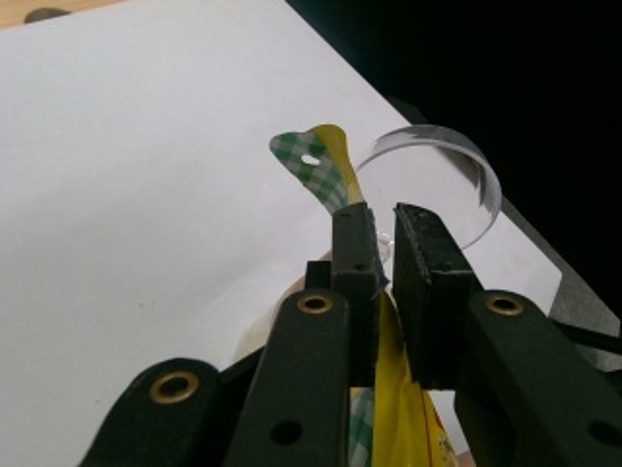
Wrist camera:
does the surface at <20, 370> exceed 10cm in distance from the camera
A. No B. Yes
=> B. Yes
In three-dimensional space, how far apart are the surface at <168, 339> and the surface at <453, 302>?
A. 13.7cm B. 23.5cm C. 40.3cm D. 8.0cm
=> B. 23.5cm
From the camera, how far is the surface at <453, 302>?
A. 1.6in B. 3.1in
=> B. 3.1in
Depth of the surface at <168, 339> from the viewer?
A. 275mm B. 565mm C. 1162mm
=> A. 275mm
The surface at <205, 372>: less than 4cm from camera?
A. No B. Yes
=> A. No
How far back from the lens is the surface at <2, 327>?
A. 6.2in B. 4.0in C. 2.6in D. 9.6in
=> D. 9.6in
